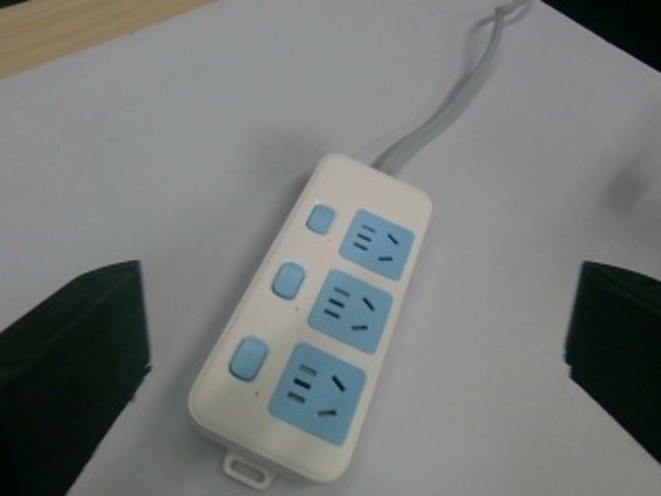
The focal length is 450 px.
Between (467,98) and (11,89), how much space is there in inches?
12.88

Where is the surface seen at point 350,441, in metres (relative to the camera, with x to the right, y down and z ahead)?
(0.008, 0.079, 0.184)

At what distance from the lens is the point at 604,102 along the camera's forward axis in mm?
409

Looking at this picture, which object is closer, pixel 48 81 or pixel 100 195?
pixel 100 195

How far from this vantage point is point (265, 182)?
0.279 metres

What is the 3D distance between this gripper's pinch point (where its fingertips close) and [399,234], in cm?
13.4

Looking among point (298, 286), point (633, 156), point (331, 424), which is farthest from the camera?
point (633, 156)

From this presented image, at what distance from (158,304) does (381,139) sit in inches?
7.49

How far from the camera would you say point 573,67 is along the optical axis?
42.9 centimetres

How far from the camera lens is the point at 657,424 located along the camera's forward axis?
0.072 meters

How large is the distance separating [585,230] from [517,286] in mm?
83

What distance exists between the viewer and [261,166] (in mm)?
286

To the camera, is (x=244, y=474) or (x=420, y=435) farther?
(x=420, y=435)

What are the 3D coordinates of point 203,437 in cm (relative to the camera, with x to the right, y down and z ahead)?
(-5.7, 8.5, 19.9)

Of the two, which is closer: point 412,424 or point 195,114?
point 412,424

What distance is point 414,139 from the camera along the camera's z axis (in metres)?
0.329

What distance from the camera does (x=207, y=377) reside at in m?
0.184

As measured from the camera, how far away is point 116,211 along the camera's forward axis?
246 millimetres

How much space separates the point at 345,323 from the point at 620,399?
5.46 inches

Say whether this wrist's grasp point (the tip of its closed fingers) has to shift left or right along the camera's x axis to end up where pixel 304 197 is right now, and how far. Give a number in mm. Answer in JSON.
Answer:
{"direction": "left", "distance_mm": 20}

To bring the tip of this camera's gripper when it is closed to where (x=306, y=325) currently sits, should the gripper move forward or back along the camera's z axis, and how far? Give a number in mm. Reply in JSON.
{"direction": "forward", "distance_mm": 91}

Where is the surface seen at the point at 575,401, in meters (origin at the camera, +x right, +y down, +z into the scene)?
(0.135, 0.085, 0.250)

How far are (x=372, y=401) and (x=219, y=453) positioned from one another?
0.077m

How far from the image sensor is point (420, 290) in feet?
0.868

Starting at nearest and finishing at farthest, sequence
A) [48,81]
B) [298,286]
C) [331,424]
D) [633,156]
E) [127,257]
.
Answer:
[331,424]
[298,286]
[127,257]
[48,81]
[633,156]

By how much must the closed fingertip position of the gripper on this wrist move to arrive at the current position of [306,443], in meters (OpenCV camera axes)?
(-0.016, 0.071, 0.066)

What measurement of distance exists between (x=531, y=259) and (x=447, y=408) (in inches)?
4.80
